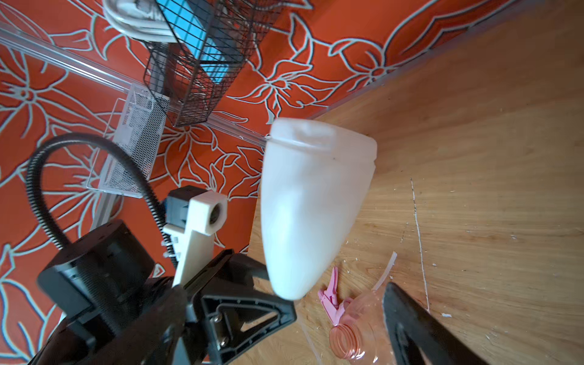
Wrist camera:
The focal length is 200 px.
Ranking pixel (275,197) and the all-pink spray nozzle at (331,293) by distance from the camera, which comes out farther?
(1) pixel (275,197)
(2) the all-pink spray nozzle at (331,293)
2
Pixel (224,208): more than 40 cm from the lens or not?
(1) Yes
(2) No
2
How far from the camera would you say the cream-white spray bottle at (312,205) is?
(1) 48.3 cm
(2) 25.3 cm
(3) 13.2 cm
3
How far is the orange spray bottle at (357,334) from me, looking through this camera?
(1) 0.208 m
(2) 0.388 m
1
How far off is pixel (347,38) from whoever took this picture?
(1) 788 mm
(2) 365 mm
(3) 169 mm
2
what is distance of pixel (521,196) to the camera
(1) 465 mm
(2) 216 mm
2
